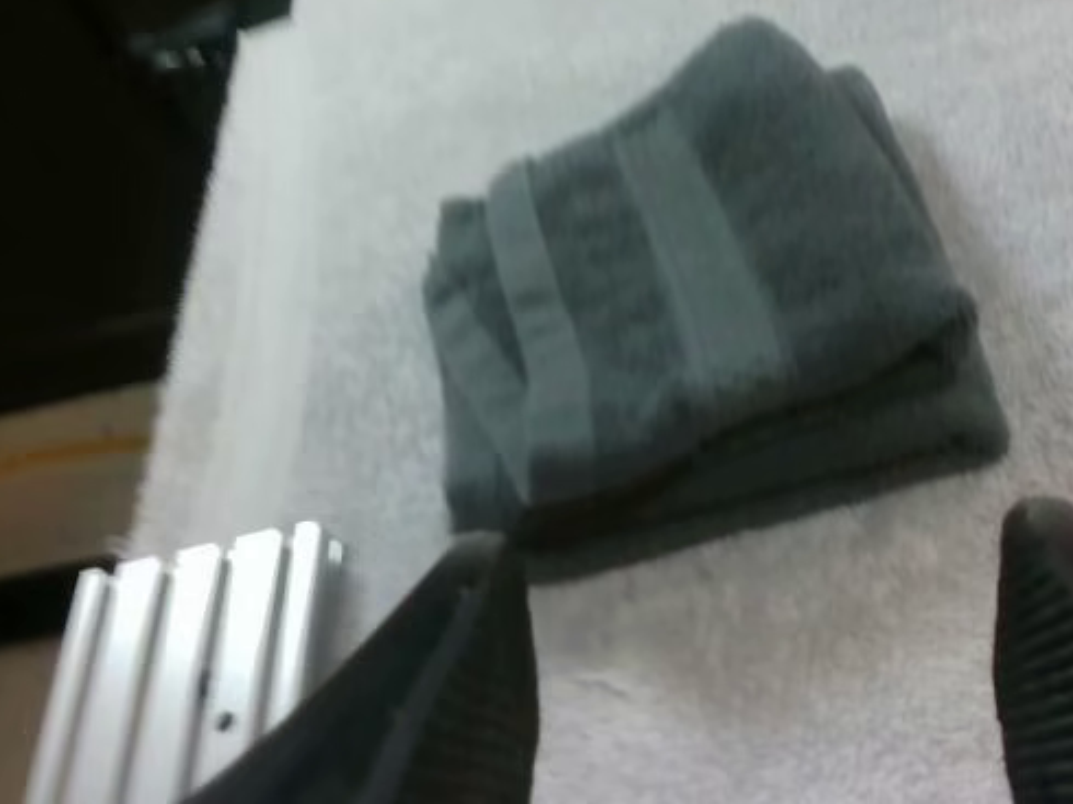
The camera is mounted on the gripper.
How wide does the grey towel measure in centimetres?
15.9 cm.
